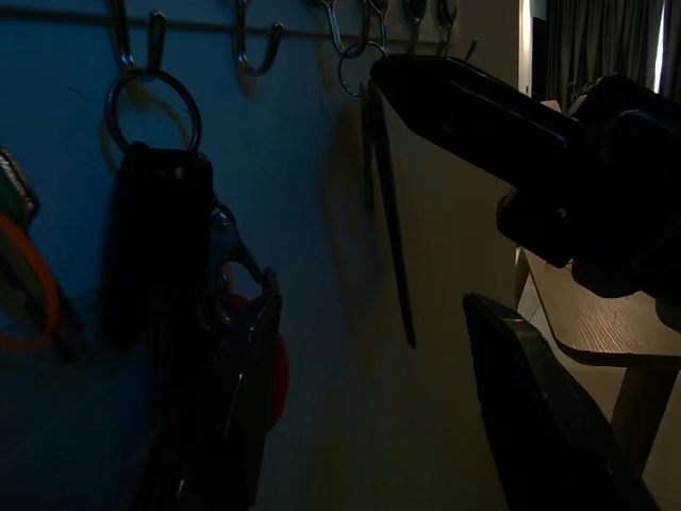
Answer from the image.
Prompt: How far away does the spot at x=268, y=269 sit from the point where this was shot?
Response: about 11.6 centimeters

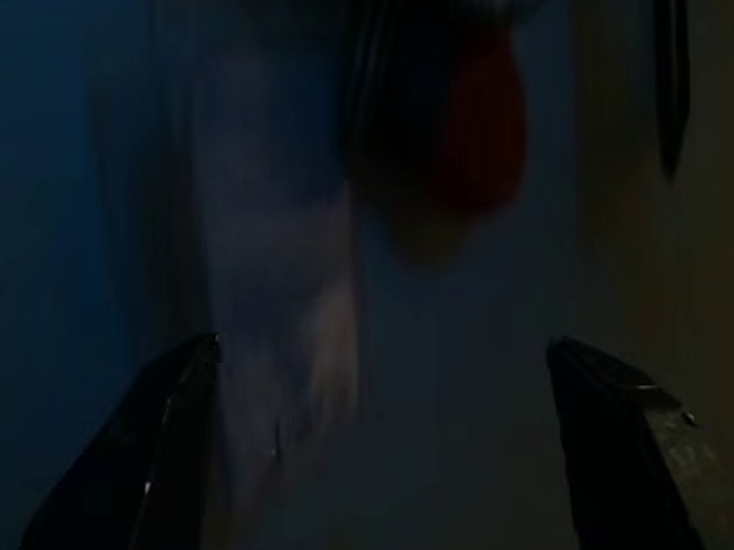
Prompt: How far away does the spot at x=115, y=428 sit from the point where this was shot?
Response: about 8.2 centimeters

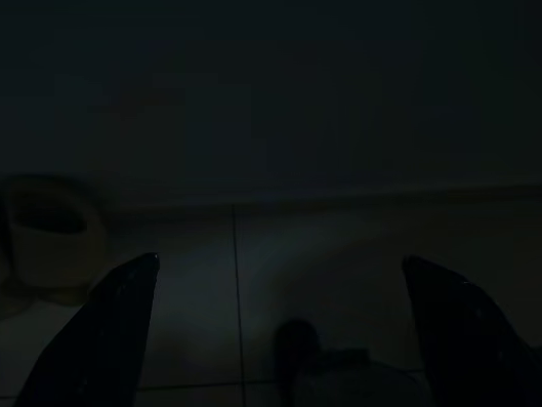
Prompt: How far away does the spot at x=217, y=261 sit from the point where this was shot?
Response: about 64.2 centimeters

